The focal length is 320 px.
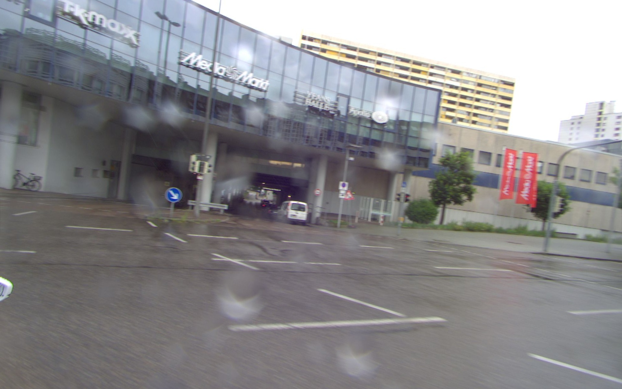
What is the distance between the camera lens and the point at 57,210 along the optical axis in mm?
12428

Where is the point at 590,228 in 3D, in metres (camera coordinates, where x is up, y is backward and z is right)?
(-3.08, -40.99, 35.60)

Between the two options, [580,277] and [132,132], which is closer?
[580,277]

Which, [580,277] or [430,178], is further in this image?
[430,178]

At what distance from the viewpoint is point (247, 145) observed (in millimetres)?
29303

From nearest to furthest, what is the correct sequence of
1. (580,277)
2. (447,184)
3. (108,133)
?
(580,277)
(108,133)
(447,184)

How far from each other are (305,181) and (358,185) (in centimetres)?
599

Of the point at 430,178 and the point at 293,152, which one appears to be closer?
the point at 293,152

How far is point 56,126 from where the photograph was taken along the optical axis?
20449mm

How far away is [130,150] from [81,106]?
10.5 metres

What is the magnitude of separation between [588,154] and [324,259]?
157ft

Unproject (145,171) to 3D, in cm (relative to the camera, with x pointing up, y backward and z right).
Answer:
(354, -3773, -1964)

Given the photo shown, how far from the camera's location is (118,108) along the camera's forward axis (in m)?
19.6

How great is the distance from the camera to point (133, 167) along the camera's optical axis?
3388 cm

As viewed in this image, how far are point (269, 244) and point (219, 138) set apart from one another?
772 inches

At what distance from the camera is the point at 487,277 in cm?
838

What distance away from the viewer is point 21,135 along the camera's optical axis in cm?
1898

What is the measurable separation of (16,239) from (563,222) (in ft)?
166

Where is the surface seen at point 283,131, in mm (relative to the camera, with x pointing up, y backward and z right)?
(5271, -24246, -2164)

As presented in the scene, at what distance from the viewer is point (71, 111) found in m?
21.8

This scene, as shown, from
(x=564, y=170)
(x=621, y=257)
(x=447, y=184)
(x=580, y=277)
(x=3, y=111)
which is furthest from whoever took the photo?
(x=564, y=170)

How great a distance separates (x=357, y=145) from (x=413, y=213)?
328 inches

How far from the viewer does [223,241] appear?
9374 millimetres
